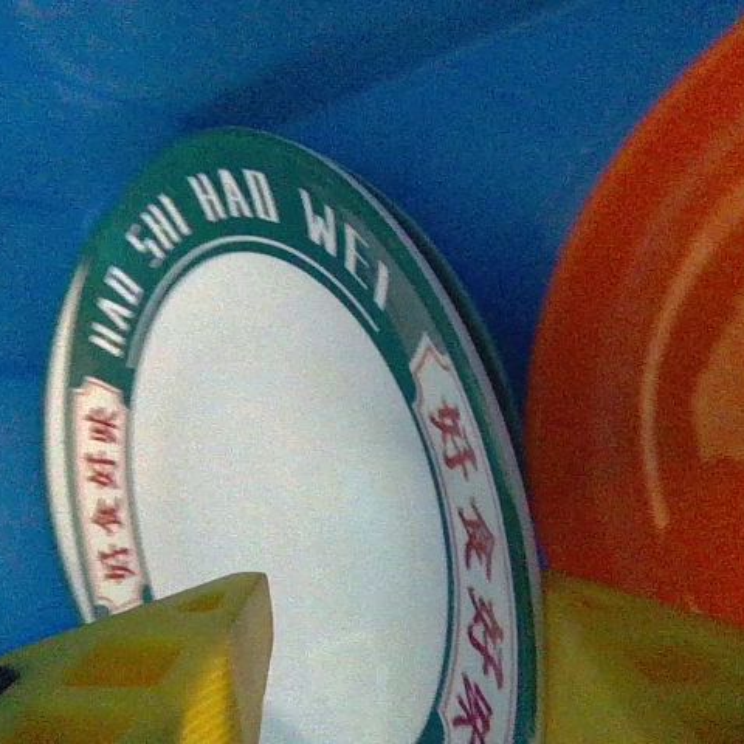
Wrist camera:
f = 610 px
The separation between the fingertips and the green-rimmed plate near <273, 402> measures 77 mm.
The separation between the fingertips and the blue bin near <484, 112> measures 102 mm.
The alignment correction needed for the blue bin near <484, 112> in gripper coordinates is 19 mm right and 66 mm up.
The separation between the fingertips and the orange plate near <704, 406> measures 62 mm.
